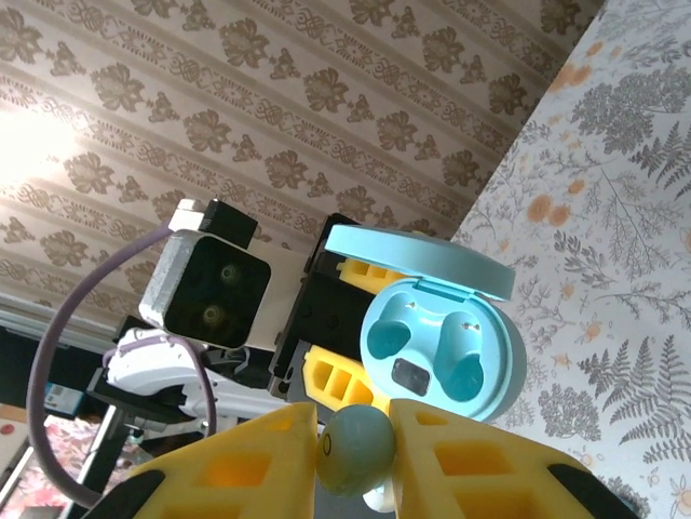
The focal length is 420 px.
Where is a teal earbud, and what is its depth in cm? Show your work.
Location: (356, 443)
Edges: (356, 406), (356, 495)
Size in the image = 495 - 406 = 89 px
Physical size ≈ 1.6 cm
Depth = focal length * physical size / size in the image = 420 * 1.6 / 89 = 7.6 cm
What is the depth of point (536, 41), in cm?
67.9
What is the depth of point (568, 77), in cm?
60.6
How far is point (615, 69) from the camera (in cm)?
52.9
